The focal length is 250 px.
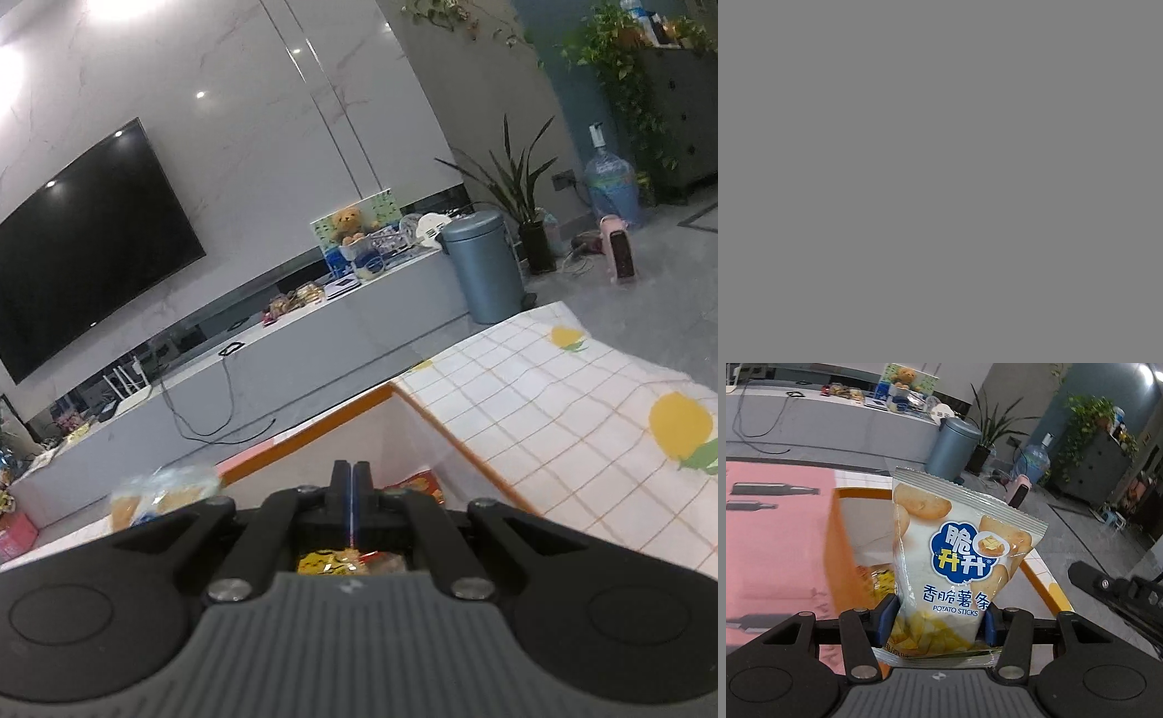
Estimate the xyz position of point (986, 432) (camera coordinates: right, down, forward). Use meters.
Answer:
(0.312, -0.799, 1.729)

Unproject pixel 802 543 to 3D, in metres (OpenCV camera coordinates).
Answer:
(-0.197, 0.005, 0.310)

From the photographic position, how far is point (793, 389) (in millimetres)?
1077

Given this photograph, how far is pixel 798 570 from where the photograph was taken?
0.278 meters

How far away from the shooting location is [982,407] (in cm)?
170.1

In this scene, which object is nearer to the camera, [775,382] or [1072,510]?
[775,382]

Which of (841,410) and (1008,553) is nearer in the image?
(1008,553)

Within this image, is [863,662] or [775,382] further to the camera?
[775,382]

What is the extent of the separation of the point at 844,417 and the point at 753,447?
22.01 inches

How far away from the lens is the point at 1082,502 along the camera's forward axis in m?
2.901

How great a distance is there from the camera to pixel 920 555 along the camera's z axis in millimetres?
119

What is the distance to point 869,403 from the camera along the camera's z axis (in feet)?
4.220

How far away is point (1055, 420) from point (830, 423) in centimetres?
194.1

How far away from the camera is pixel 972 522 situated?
0.120 m

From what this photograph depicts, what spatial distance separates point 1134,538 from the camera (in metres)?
3.249

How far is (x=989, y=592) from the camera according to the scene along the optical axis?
0.118 metres

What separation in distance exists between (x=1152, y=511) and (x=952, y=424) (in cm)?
446.8

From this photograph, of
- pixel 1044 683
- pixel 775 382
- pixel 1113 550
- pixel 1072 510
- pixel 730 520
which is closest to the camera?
pixel 1044 683

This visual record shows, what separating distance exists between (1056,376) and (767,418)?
7.187 ft

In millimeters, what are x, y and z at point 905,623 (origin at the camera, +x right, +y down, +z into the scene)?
(-20, 42, 119)

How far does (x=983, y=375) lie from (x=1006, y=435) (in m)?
0.617

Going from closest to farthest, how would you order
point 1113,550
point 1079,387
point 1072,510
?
1. point 1079,387
2. point 1113,550
3. point 1072,510

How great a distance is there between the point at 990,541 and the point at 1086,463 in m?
2.626
